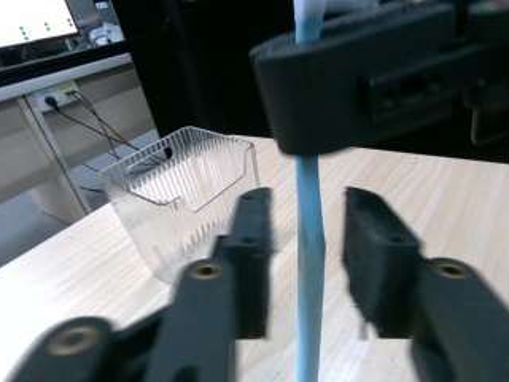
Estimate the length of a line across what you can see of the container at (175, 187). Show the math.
Physical size ≈ 12.5 cm
Edges: (129, 231), (254, 159)
Size in the image = √((254 − 129)² + (231 − 159)²) = 144 px
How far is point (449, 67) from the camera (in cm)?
8.9
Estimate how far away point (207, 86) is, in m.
1.287
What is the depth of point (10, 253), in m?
1.535
